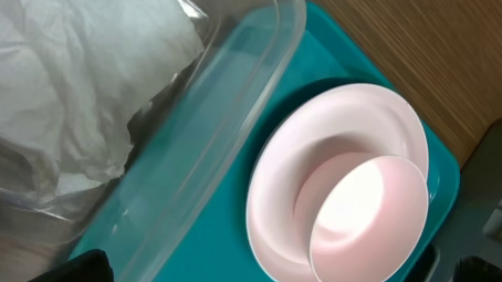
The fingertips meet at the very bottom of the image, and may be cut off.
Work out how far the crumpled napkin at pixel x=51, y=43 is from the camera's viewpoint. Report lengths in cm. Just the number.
16.7
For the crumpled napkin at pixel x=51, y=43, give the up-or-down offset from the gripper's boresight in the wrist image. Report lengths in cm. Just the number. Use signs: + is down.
-4.1
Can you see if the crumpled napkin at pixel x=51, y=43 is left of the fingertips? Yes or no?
yes
